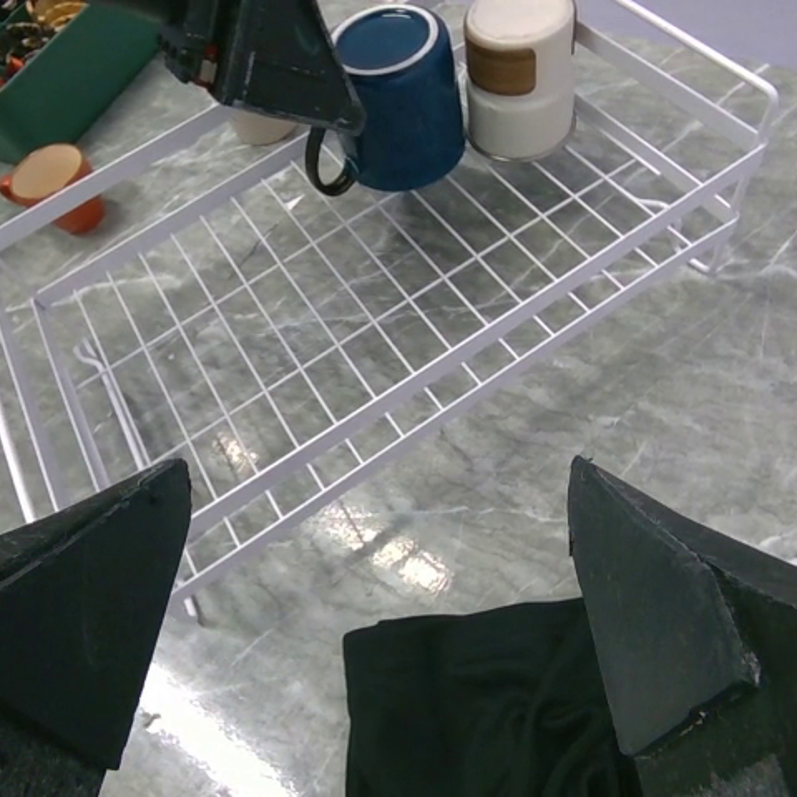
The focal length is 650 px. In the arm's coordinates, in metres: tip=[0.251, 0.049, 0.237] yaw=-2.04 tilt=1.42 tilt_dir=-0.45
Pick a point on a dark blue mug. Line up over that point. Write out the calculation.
Dark blue mug: at (394, 48)
Spot straight below the gripper: (468, 646)
Offset right in the image ≈ -0.016 m
Offset up in the image ≈ 0.321 m
Image right, in the arm's axes = (cos(yaw), sin(yaw)) = (cos(-2.04), sin(-2.04)) = (-0.452, -0.892)
Image up, in the arm's axes = (-sin(yaw), cos(yaw)) = (0.892, -0.452)
Move = offset right × image right + offset up × image up = -0.016 × (-0.452, -0.892) + 0.321 × (0.892, -0.452) = (0.294, -0.131) m
New position = tip + move = (0.251, 0.049) + (0.294, -0.131) = (0.545, -0.082) m
Distance to move = √(0.294² + (-0.131)²) = 0.322 m
Already lined up (within 0.02 m)? 0.322 ≥ 0.02, so no
